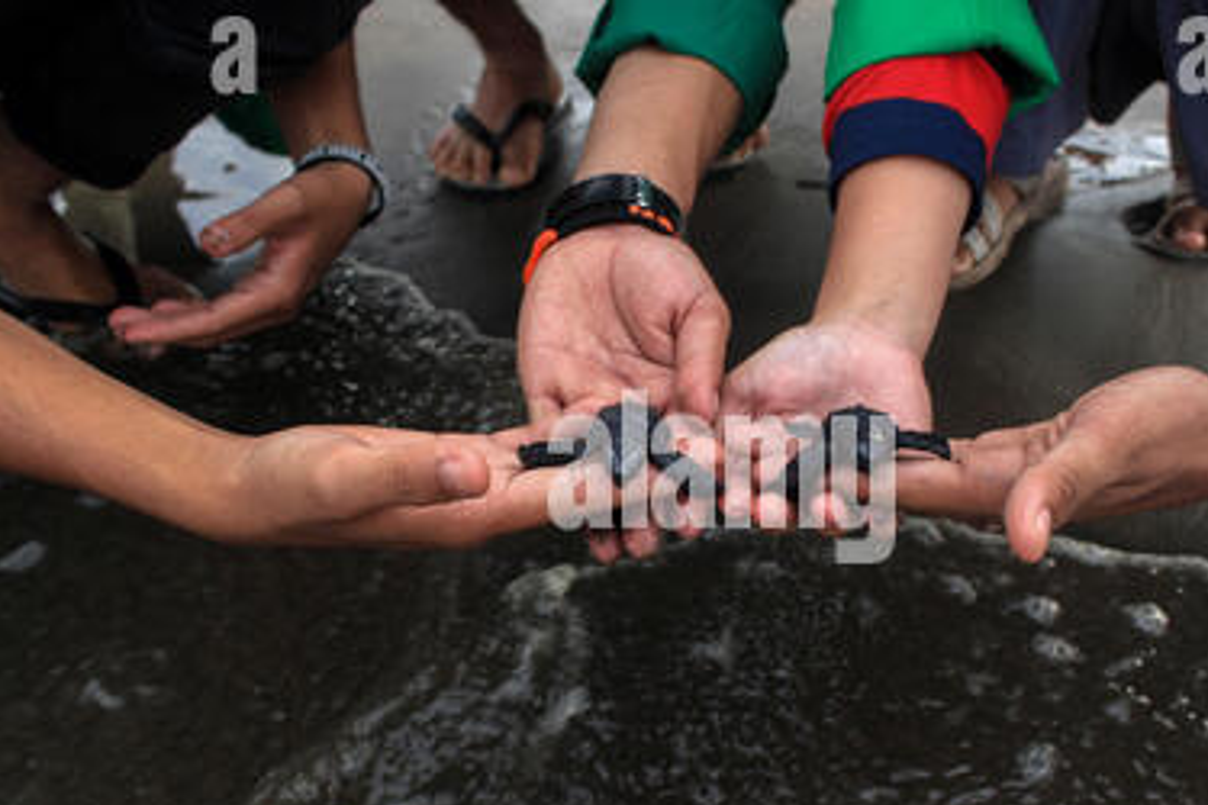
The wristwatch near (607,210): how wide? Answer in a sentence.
I'd estimate 23 millimetres.

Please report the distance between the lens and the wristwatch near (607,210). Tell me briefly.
Estimated at 723 millimetres.

